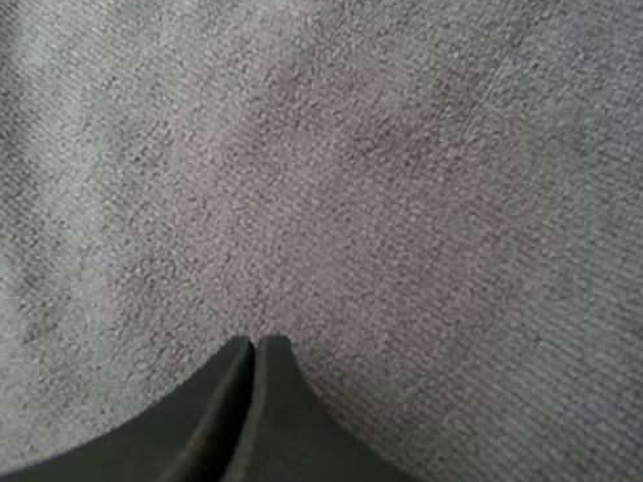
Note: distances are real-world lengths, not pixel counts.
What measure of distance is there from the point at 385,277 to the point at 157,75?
3.46 inches

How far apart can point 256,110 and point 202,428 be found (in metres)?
0.090

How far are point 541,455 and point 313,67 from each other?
0.106 m

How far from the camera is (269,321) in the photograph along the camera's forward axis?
0.129m

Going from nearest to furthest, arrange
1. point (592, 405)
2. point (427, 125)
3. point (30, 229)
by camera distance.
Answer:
point (592, 405), point (427, 125), point (30, 229)

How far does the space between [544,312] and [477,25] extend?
0.073m

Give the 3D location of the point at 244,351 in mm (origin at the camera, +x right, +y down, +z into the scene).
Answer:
(-16, 23, 106)

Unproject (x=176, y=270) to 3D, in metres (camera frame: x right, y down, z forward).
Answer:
(-0.039, 0.008, 0.136)

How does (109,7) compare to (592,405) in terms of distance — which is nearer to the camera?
(592,405)

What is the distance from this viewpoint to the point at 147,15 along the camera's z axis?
5.86 inches

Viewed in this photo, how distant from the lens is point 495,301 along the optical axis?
0.382 ft

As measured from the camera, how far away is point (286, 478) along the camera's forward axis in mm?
57

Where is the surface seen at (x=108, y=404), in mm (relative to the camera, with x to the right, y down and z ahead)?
(-56, 43, 135)

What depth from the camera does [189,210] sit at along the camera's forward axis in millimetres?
138

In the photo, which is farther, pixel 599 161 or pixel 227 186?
pixel 227 186

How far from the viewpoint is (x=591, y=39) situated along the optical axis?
0.120 metres

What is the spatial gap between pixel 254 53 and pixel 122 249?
66 millimetres

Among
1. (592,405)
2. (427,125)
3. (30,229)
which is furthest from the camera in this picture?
(30,229)

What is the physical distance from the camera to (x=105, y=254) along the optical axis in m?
0.141

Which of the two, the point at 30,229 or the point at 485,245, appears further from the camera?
the point at 30,229

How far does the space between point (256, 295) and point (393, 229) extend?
39 millimetres

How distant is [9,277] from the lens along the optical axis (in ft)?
0.478

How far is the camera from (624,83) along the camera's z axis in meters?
0.117
